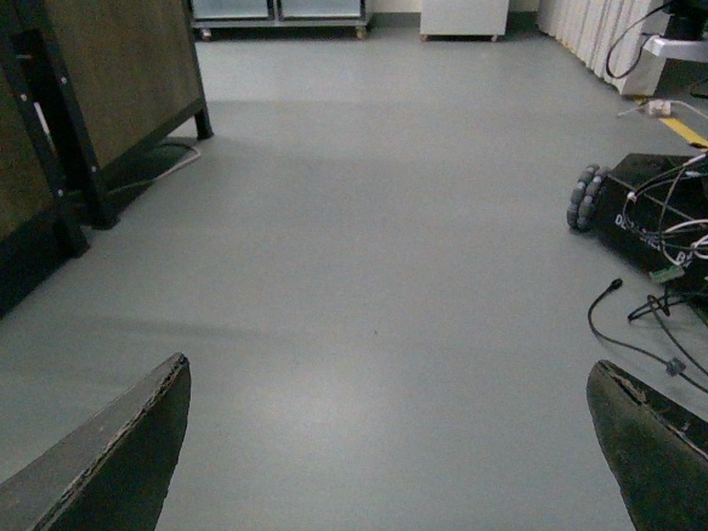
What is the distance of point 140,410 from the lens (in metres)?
0.08

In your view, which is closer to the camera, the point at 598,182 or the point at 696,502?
the point at 696,502

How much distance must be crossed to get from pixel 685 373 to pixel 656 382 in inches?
2.00

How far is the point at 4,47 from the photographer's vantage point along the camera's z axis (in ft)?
2.96

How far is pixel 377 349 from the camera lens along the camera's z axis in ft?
2.82

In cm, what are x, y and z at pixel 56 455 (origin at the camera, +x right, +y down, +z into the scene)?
(-4.3, 2.7, 6.9)

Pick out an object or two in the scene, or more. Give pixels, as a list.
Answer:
- wooden cabinet [95,67]

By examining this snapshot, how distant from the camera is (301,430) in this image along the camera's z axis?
0.72 m

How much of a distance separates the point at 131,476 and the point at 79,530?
1.2 cm

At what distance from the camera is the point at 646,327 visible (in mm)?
897

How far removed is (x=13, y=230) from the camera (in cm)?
94.1

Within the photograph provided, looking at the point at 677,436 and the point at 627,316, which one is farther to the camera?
the point at 627,316

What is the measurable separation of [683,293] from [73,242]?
1281 mm

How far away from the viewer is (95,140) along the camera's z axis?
45.26 inches

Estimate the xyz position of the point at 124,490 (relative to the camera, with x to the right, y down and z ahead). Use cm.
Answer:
(-3.6, 3.5, 7.4)

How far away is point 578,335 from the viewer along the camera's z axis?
88.3 cm

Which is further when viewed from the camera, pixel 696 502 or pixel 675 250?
pixel 675 250
